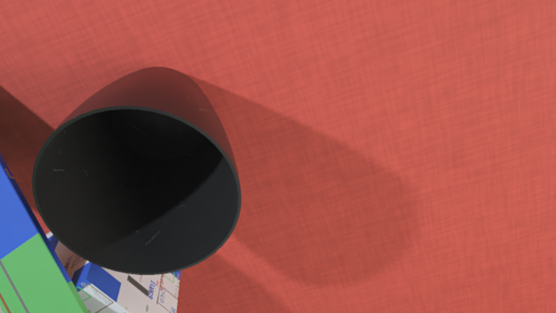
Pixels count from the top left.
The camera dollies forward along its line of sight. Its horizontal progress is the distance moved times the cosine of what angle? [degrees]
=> 59
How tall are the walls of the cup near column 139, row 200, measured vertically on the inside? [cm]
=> 8.9
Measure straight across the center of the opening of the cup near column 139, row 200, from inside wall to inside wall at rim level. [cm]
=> 9.4
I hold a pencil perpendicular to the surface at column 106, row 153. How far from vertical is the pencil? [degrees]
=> 76
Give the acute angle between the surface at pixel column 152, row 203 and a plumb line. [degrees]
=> 12
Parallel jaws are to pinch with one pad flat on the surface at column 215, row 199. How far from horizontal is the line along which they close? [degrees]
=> 10
